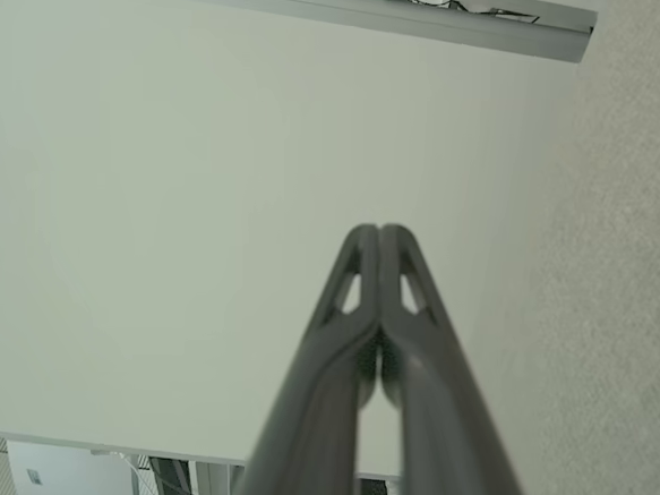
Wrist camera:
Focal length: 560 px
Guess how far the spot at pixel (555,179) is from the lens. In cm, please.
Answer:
36.6 cm
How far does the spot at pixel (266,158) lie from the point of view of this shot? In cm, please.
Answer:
77.5 cm
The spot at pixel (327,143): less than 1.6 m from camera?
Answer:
yes
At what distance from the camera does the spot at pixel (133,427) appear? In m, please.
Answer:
1.247 m
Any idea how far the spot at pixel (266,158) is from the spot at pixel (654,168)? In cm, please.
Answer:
59.3 cm
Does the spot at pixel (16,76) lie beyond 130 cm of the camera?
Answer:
no
